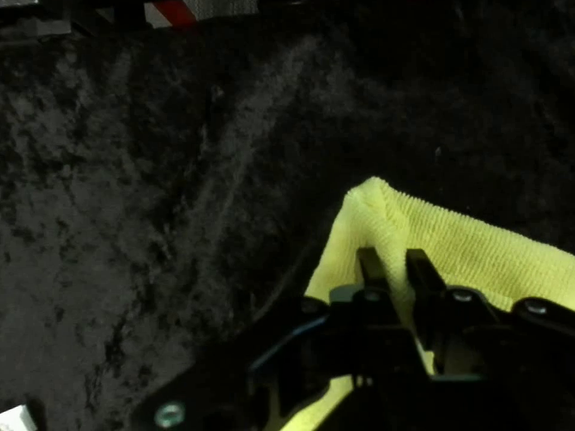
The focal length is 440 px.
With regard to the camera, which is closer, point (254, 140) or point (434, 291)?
point (434, 291)

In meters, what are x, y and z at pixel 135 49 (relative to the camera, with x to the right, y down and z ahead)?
(-0.070, -0.077, 0.208)

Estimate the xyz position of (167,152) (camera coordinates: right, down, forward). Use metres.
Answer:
(-0.055, -0.029, 0.206)

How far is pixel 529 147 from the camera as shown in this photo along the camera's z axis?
17.8cm

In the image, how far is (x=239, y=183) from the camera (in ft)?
0.657

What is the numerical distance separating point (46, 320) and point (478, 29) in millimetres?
236

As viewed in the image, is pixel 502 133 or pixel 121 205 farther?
pixel 121 205

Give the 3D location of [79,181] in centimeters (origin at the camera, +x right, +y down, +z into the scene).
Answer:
(-9.7, -1.6, 21.3)

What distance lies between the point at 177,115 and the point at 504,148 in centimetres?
14.4

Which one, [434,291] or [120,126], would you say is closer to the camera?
[434,291]

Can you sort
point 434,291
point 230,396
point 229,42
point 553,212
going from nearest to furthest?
point 230,396
point 434,291
point 553,212
point 229,42

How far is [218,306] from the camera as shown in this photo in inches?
7.96

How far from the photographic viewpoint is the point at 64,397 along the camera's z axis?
0.215 meters

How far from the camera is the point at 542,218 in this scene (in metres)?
0.177

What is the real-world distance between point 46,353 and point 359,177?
170 millimetres

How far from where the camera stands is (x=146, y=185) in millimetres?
208

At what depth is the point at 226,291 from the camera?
0.202 m

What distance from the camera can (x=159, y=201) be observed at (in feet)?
0.678

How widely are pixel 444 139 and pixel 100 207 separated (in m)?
0.159

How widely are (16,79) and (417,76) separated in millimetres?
187

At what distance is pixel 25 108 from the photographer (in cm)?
21.8

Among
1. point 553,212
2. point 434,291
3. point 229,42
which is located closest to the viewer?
point 434,291

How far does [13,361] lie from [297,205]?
157 millimetres
